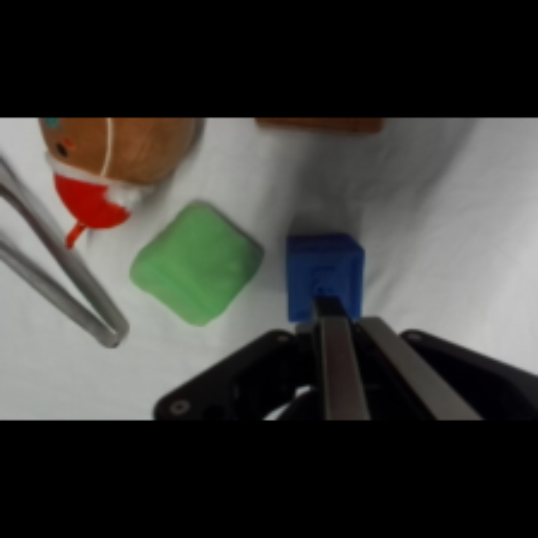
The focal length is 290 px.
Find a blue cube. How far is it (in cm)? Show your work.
Pixel: (325, 275)
Edges: (287, 278), (361, 278)
Span in pixels = 361 - 287 = 74 px
Actual span ≈ 5.5 cm
Depth = focal length · actual span / span in pixels = 290 · 5.5 / 74 = 21.6 cm
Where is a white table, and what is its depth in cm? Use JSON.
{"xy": [481, 241], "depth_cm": 25.3}
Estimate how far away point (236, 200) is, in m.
0.248
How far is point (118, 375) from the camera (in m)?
0.313
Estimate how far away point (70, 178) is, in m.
0.185
